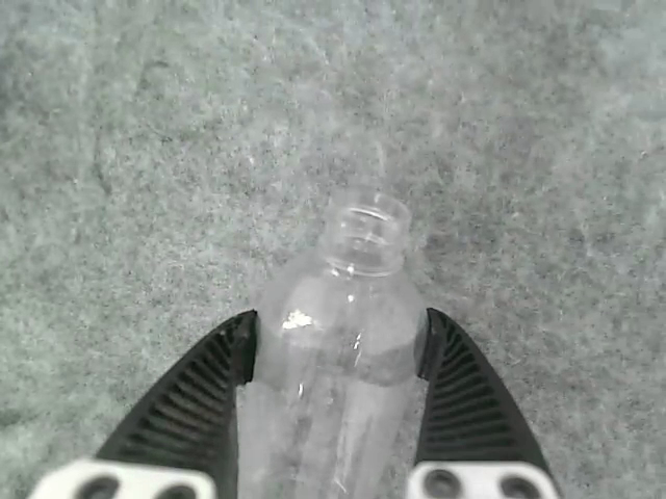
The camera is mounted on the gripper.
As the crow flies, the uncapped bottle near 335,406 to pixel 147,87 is 124 mm.
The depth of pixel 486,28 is 162 mm.
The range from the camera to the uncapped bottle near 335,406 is 149 mm.
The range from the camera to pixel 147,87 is 162 mm.
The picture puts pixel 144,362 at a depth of 164 mm.
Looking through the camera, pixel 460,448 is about 83 mm away.
